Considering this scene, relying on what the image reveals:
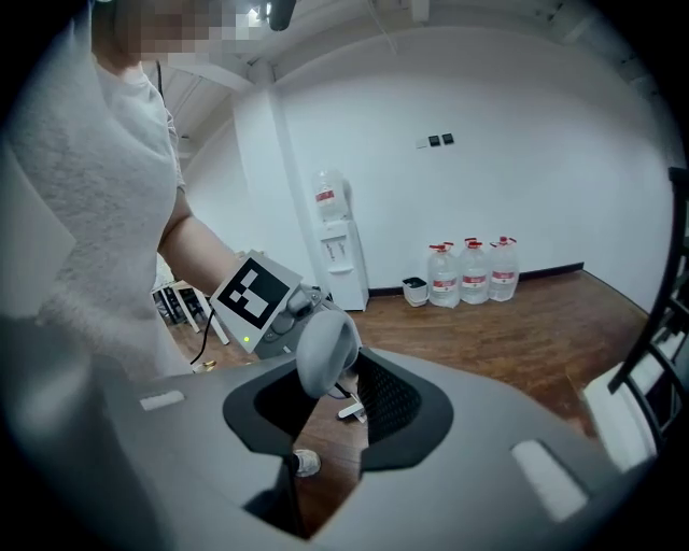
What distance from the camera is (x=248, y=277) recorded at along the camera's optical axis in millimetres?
151

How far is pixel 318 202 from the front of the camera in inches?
56.07

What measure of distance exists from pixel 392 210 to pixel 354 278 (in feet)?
2.367

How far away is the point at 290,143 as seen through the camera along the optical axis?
1457 millimetres

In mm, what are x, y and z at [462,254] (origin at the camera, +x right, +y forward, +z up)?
(1062, 1236, 113)

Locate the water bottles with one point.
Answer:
[474,268]

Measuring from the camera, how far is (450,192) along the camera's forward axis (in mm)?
1205

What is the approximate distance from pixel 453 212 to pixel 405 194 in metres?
0.470

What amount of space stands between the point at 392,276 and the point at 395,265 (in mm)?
123

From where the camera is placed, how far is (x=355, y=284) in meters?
1.507

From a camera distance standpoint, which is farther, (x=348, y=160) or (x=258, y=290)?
(x=348, y=160)

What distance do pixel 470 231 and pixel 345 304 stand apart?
139.4cm

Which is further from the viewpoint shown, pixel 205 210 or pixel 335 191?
pixel 205 210

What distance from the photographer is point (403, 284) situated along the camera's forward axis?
1.526m

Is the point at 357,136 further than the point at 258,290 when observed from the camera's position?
Yes

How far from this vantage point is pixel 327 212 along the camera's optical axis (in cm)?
144.0

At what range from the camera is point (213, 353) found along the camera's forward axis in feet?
4.440

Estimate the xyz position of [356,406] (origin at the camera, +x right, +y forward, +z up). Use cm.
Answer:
(7.4, 62.1, -64.4)

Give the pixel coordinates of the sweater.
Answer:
[87, 214]
